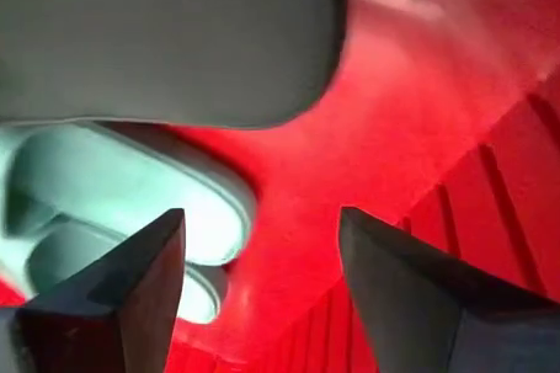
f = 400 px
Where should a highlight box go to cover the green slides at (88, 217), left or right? Left
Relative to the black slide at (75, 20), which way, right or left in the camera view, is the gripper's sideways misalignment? Right
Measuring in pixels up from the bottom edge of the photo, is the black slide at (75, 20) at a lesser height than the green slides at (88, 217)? No
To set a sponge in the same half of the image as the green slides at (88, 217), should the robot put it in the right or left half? Left
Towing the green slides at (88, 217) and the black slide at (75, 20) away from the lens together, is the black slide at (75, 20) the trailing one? Yes
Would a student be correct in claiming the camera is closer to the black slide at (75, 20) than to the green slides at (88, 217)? Yes
